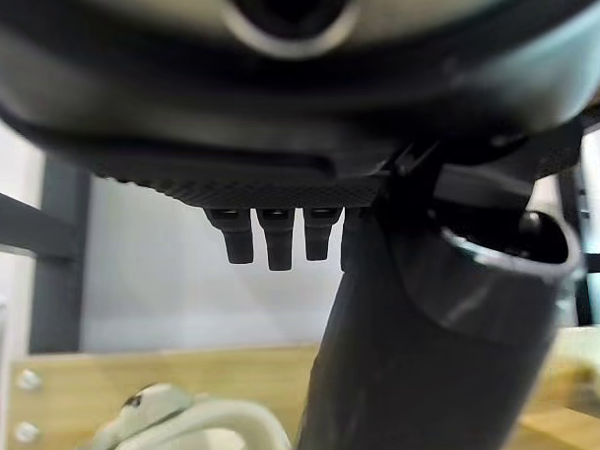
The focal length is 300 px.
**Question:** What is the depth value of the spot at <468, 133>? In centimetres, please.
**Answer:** ~5.4 centimetres.

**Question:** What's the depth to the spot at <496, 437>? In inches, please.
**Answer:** ~2.4 inches.

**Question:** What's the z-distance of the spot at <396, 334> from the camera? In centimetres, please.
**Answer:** ~6.0 centimetres.

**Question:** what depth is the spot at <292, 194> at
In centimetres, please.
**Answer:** ~7.6 centimetres.

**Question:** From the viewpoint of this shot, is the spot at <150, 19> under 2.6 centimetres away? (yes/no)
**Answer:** No.

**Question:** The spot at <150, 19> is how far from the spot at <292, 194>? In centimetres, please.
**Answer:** ~4.2 centimetres.

